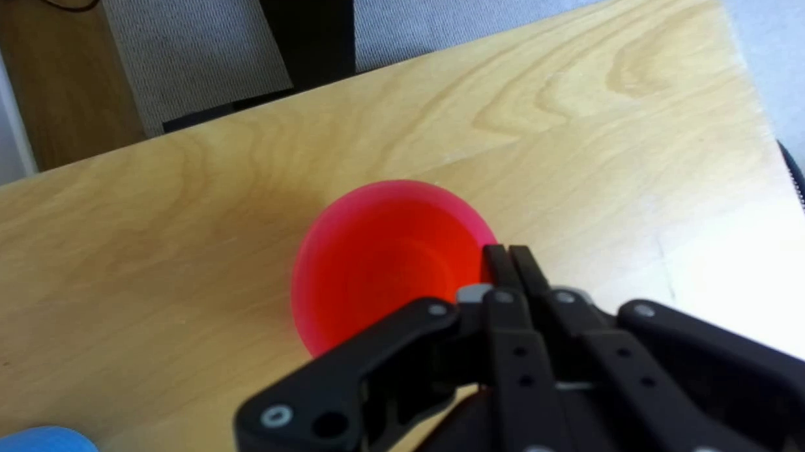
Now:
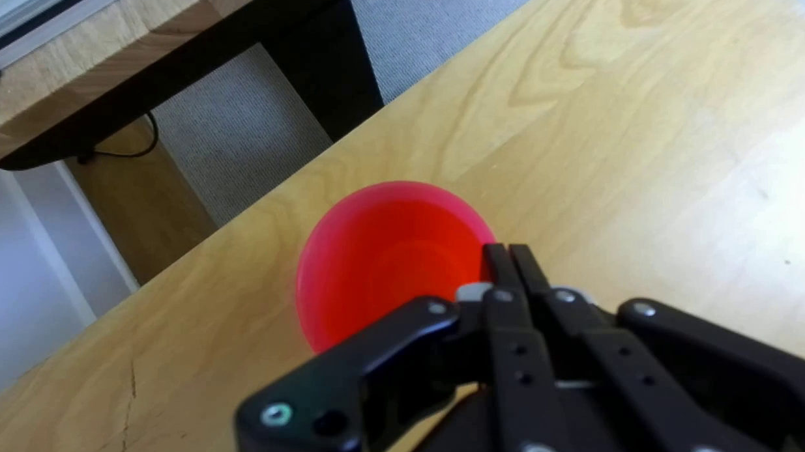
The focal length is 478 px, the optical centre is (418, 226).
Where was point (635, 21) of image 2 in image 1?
[618, 85]
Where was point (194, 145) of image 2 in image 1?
[140, 23]
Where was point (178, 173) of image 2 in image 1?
[113, 47]
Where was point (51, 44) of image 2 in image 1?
out of view
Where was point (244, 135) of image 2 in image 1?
[200, 32]
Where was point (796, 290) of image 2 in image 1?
hidden
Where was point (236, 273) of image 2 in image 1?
[123, 205]
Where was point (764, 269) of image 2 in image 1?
hidden
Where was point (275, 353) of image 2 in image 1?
[141, 304]
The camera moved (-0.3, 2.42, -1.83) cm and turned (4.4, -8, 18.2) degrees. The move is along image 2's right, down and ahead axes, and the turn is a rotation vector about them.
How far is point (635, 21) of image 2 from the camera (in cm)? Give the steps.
Match in image 1: (618, 85)
Lens distortion: small
Without the rotation = (618, 85) rotated by (-4.4, 8, -18.2) degrees = (642, 48)
Shift in y = 48 - 21 = 27 px
Pixels from centre = 48 - 226 = -178 px
Depth = (focal length · move down - pixels from centre · move ahead) / shift = (478 · 2.42 - (-178) · (-1.83)) / 27 = (1156.76 - 325.74) / 27 = 831.02 / 27 = 30.8 cm
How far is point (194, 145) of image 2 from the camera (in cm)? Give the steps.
Match in image 1: (140, 23)
Lens distortion: small
Without the rotation = (140, 23) rotated by (-4.4, 8, -18.2) degrees = (189, 154)
Shift in y = 154 - 145 = 9 px, too small to triangulate
Depth ≈ 115.4 cm
